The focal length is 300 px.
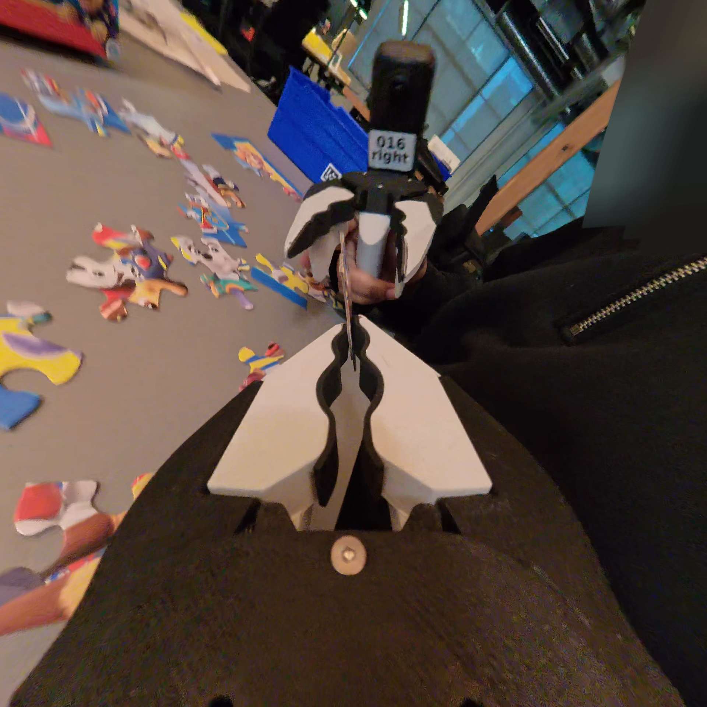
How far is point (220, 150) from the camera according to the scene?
14.61 inches

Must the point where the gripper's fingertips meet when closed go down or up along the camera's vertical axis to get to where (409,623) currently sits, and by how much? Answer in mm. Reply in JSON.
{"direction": "down", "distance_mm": 53}

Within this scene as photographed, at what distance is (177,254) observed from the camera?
22.5 centimetres

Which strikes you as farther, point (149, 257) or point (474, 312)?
point (474, 312)

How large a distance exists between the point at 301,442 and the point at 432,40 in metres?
7.257

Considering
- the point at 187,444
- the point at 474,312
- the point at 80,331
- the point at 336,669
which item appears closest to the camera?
the point at 336,669

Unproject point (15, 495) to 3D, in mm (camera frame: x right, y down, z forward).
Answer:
(-122, 51, 107)

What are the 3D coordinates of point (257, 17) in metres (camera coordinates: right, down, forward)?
(-0.702, -2.461, 2.170)

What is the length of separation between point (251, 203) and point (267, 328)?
0.625ft

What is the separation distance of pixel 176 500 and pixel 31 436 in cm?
10.7

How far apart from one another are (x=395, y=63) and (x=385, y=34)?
271.38 inches

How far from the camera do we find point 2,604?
9.3 cm

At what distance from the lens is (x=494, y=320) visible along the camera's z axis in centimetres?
24.8

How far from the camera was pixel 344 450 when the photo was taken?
22.6 cm

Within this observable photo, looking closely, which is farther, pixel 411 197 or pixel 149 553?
pixel 411 197

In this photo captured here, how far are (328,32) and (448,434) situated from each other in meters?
5.512

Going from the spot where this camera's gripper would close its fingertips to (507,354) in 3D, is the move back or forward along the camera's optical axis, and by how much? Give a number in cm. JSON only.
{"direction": "forward", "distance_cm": 6.0}

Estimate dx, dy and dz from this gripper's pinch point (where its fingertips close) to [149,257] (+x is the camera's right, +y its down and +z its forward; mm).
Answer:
(-142, -52, 53)

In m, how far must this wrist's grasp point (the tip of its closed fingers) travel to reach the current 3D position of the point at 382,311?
0.248

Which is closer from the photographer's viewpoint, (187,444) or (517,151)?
(187,444)

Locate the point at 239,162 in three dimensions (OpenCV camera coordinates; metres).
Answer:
(-0.148, -0.247, 0.385)

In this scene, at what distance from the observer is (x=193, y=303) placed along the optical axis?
209mm

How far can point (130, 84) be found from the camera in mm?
316

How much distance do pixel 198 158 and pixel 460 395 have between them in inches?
15.11

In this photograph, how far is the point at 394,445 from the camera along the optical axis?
0.074 metres

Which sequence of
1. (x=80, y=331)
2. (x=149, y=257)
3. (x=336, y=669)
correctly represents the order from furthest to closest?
(x=149, y=257), (x=80, y=331), (x=336, y=669)

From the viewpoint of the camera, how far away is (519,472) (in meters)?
0.068
